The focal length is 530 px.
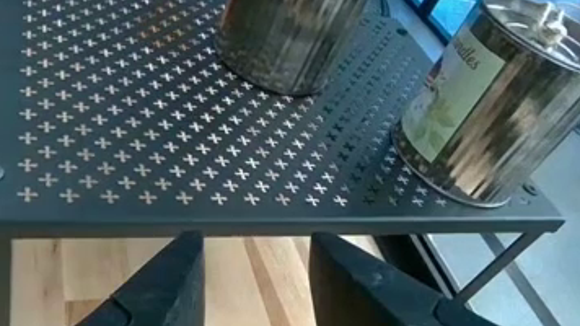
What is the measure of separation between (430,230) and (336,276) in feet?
0.69

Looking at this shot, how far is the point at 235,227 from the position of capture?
0.756ft

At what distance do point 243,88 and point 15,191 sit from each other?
5.74 inches

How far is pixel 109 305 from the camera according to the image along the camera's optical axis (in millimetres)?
69

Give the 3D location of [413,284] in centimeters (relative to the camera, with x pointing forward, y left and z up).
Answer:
(8.3, -1.8, -1.8)

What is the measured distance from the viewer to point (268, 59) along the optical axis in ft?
0.98

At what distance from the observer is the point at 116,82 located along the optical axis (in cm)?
26.2

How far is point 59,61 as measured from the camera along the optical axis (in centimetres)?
25.6

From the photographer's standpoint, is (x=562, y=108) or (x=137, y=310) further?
(x=562, y=108)

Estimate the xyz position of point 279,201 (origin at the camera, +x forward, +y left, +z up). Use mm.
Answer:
(248, 6, -18)

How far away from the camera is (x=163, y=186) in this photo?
22.5 centimetres

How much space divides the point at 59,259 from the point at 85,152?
0.14m

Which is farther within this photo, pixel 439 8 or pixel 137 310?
pixel 439 8

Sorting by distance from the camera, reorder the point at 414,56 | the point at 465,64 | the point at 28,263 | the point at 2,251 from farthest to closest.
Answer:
the point at 414,56 → the point at 28,263 → the point at 465,64 → the point at 2,251

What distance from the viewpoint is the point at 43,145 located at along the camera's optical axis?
213 millimetres

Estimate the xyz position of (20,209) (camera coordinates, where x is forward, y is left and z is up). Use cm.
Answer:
(18.7, 10.2, -1.8)

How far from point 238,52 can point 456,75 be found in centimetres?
11.7

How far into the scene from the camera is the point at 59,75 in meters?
0.25

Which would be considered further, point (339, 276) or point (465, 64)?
point (465, 64)

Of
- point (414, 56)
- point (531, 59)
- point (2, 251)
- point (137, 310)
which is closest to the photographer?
point (137, 310)

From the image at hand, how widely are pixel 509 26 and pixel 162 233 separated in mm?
186

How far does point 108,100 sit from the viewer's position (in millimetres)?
249

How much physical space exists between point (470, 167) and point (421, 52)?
16.7 centimetres
